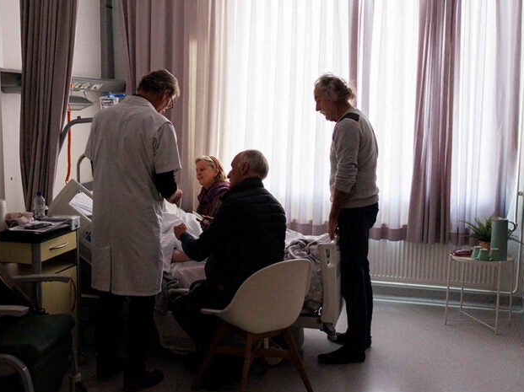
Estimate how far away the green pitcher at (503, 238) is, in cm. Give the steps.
Edge pixels: (504, 218), (502, 260)
True span ≈ 25.5 cm
Apparent span = √((504 − 502)² + (260 − 218)²) = 42 px
Focal length ≈ 670 px
Distance from the camera = focal length × true span ÷ apparent span = 670 × 25.5 ÷ 42 = 406.8 cm
